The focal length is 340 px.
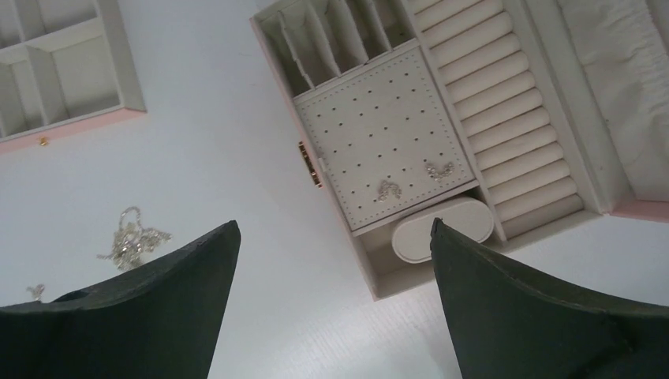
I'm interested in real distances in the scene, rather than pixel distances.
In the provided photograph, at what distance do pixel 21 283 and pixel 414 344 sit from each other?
1.447 ft

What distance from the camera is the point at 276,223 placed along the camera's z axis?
1.118 ft

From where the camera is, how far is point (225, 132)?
33.6 centimetres

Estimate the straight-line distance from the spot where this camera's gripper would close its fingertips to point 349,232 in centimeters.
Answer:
10.4

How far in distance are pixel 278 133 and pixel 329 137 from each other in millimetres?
97

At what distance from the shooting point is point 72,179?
0.361 meters

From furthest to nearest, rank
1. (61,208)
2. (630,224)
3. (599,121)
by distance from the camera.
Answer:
(61,208), (630,224), (599,121)

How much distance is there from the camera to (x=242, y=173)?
339 millimetres

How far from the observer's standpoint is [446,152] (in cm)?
24.0

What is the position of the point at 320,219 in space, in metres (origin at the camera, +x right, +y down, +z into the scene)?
(-0.016, 0.029, 0.335)

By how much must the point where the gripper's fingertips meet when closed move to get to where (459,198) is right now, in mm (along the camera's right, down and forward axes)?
(87, -11, 90)

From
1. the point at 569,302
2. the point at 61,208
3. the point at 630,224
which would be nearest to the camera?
the point at 569,302

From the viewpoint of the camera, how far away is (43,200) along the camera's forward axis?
368 mm

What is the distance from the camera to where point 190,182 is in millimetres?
346

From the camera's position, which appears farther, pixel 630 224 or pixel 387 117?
pixel 630 224

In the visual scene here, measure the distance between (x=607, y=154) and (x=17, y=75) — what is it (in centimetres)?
54.0

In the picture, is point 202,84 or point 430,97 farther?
point 202,84

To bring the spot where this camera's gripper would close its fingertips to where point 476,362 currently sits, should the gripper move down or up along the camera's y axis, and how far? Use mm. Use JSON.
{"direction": "down", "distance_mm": 35}

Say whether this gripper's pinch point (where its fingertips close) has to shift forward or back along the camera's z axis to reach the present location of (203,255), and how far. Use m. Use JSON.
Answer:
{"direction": "back", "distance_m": 0.040}

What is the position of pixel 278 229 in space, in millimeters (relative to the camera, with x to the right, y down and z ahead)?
(-59, 40, 341)

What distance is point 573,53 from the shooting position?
212 mm

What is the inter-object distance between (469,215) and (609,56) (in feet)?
0.399

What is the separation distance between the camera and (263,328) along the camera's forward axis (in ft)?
1.165

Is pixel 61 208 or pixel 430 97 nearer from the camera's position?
pixel 430 97

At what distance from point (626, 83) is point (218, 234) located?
0.759 feet

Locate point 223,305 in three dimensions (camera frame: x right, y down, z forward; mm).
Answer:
(-44, 45, 131)

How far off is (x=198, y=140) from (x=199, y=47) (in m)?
0.090
